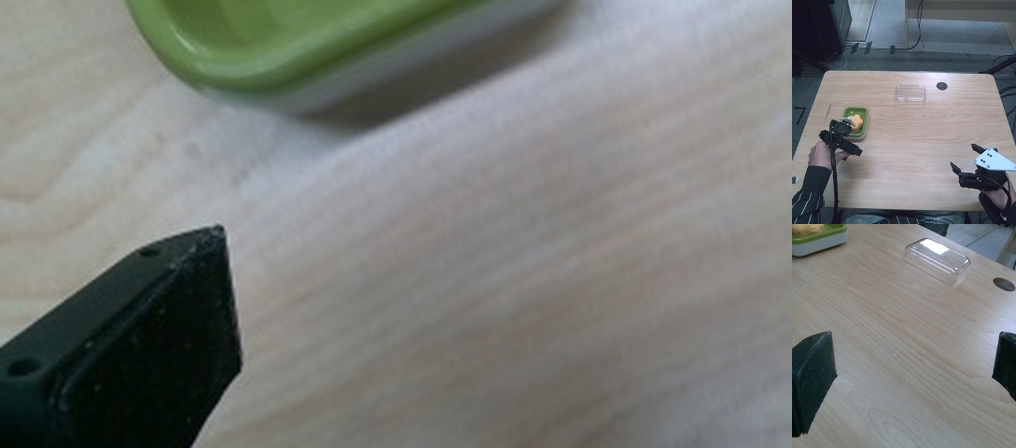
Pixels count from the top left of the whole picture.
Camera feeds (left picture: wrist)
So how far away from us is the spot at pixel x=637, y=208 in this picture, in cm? 13.2
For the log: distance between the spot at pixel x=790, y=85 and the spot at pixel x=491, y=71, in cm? 6.6
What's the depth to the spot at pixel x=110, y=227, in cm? 16.0
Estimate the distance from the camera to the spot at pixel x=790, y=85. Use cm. 12.3
